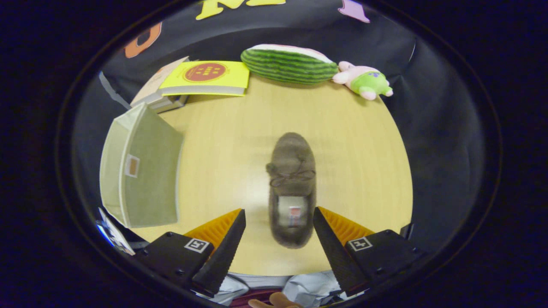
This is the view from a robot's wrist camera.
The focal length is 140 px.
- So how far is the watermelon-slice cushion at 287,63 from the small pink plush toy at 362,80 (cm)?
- The distance is about 22.3 cm.
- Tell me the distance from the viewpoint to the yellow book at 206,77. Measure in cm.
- About 29.9 cm.
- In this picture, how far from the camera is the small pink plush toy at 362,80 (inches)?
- Roughly 11.1 in from the viewpoint.
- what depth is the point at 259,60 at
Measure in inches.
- Roughly 11.6 in.
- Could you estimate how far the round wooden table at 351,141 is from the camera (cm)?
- That's 30.2 cm.
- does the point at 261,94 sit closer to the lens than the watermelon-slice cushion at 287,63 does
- nope
